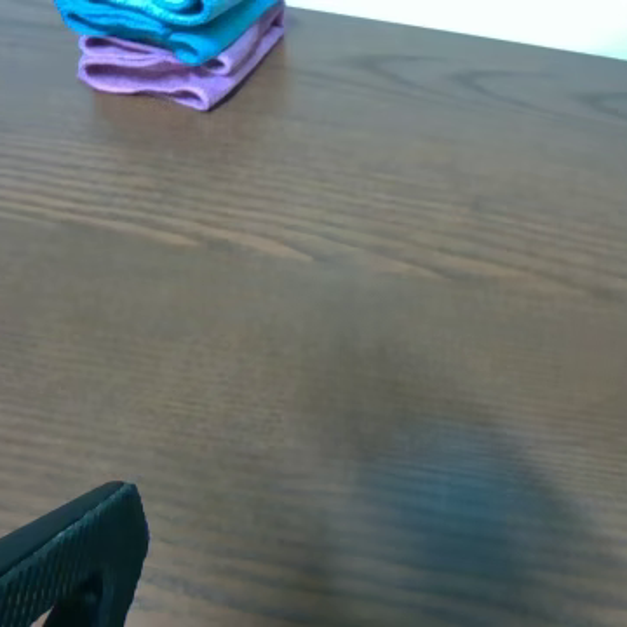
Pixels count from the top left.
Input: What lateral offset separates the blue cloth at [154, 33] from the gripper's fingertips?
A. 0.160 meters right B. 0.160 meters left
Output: B.
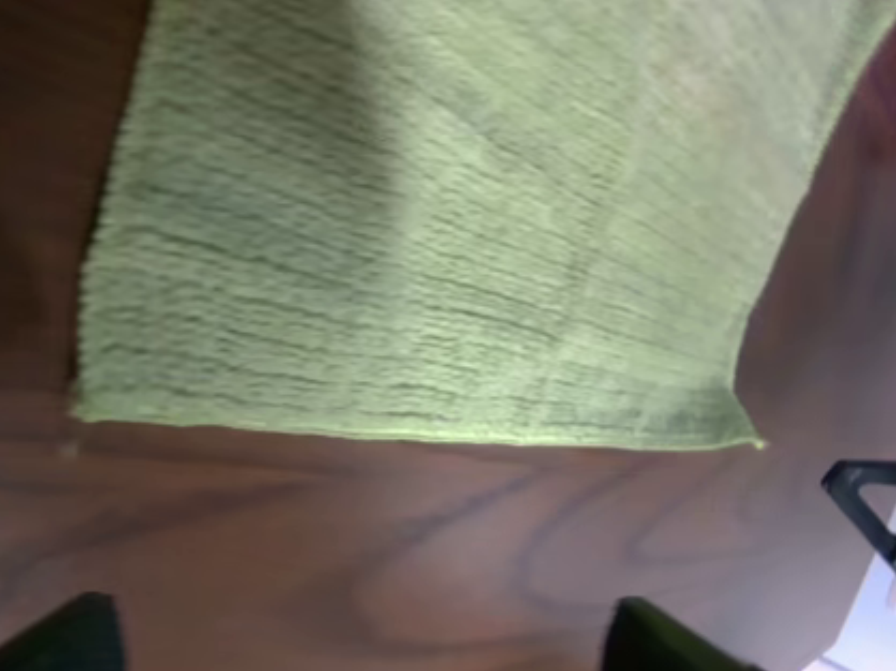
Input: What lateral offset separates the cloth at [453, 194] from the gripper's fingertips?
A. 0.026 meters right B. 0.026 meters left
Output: A.
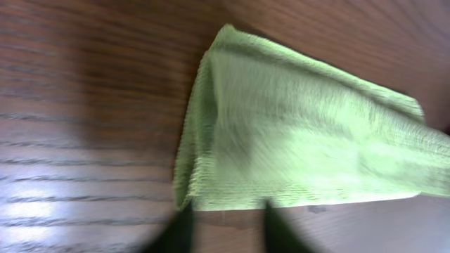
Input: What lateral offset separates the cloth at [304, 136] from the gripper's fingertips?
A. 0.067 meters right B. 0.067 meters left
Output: A.
